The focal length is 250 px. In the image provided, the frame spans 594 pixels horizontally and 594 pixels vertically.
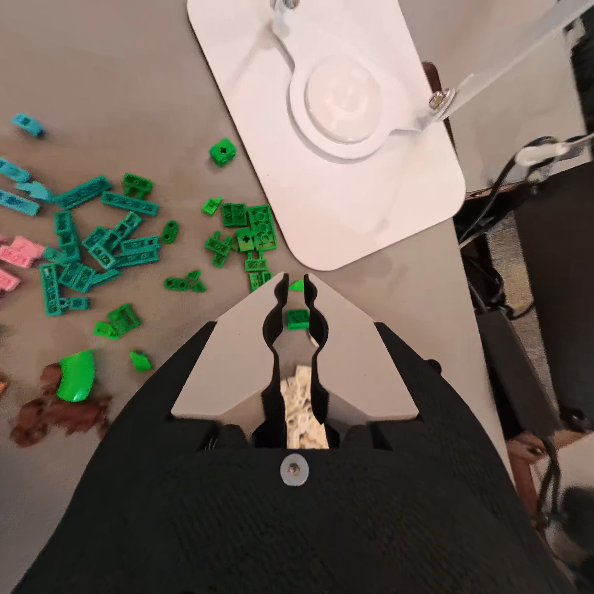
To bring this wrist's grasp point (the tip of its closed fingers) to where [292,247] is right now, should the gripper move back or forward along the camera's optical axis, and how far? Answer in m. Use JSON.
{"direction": "forward", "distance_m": 0.033}

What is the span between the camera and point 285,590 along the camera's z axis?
3.7cm

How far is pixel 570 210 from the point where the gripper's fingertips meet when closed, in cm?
27.2

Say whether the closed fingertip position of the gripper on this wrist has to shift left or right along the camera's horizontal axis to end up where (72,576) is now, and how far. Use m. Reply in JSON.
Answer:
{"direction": "left", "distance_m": 0.034}

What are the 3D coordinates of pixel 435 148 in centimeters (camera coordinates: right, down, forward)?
(11.8, -12.6, 21.1)

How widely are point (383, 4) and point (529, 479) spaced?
43.3 centimetres

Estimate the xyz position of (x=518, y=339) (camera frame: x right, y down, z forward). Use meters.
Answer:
(0.185, 0.036, 0.209)

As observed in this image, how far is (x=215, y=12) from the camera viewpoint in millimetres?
176

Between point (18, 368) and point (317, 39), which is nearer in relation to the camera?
point (18, 368)

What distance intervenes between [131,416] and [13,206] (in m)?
0.17

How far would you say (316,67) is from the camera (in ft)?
0.60

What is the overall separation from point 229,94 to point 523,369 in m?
0.31

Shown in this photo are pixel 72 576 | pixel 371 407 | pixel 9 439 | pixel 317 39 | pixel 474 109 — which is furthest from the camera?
pixel 474 109

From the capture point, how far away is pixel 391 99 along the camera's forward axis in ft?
0.65

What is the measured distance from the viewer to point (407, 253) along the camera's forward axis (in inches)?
8.23

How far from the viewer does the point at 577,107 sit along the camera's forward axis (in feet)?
0.82

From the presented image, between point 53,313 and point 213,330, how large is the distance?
0.439ft

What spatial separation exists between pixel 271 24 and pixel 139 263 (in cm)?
19.9

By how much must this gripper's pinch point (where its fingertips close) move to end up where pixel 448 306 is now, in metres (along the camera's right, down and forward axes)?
(0.132, 0.022, 0.063)

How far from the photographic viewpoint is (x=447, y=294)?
21.6 centimetres

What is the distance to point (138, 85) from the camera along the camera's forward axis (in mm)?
169

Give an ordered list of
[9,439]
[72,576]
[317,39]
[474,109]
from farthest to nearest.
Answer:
[474,109]
[317,39]
[9,439]
[72,576]

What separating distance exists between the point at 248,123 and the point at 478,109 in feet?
0.69

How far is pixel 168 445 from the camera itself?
0.06m

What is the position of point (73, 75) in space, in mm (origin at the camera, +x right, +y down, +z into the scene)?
(-145, -143, 161)

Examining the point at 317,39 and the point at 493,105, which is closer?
the point at 317,39

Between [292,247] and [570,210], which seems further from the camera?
[570,210]
